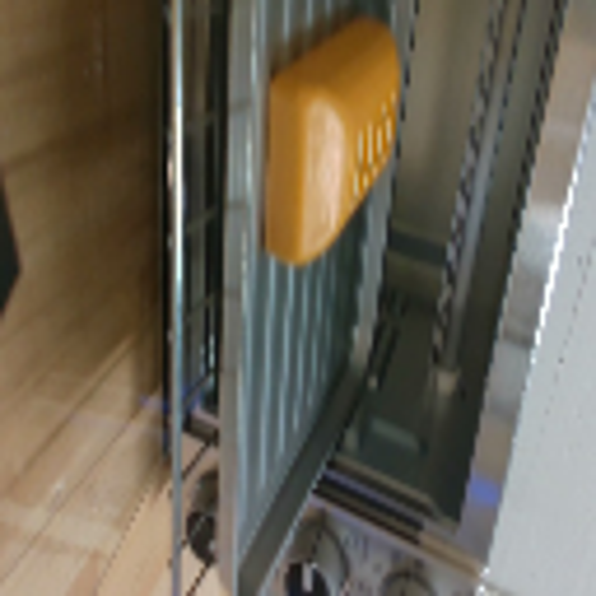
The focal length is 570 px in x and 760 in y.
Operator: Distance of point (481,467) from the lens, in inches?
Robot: 12.3
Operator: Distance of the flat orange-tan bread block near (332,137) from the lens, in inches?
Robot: 8.4
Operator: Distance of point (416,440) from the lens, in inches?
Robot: 14.9
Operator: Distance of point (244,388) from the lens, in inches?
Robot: 9.5
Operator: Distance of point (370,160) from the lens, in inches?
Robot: 9.9
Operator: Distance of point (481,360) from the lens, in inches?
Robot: 16.5
